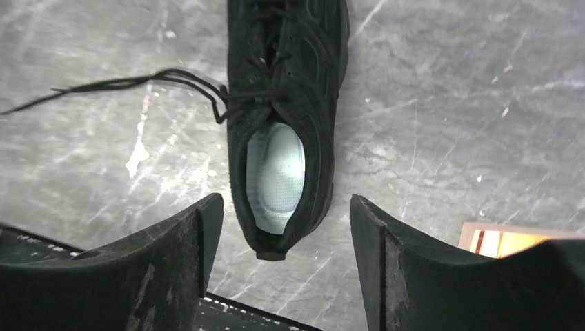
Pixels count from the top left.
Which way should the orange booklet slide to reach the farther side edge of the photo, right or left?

left

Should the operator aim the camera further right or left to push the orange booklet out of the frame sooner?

left

